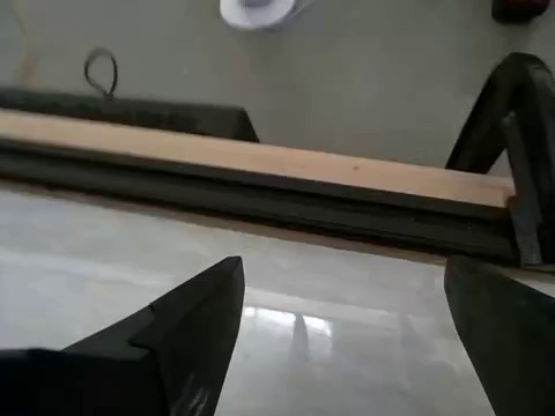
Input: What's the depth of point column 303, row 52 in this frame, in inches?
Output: around 54.7in
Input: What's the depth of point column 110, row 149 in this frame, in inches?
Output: around 8.3in
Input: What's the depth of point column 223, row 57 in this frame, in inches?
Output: around 57.5in
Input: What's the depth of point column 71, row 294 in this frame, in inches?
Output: around 7.8in
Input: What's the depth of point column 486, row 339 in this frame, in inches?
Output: around 3.2in
